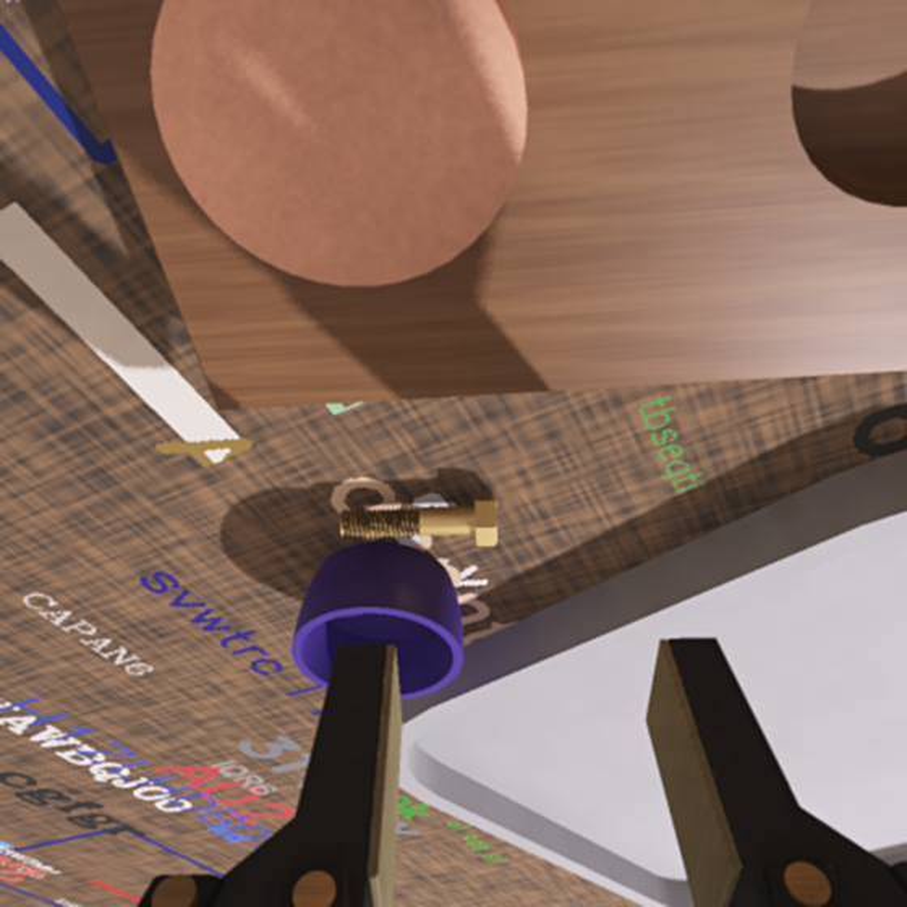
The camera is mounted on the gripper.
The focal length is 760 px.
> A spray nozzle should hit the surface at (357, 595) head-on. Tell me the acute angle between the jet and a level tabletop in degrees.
1 degree
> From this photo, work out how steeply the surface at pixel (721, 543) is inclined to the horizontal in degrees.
90 degrees
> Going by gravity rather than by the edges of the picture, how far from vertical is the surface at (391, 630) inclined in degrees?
89 degrees
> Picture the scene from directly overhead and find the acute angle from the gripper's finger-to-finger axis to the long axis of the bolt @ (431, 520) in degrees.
3 degrees
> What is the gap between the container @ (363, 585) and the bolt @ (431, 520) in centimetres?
0.7 cm
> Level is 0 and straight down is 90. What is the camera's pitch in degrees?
47 degrees
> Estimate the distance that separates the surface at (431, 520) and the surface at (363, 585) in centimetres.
2.0 cm
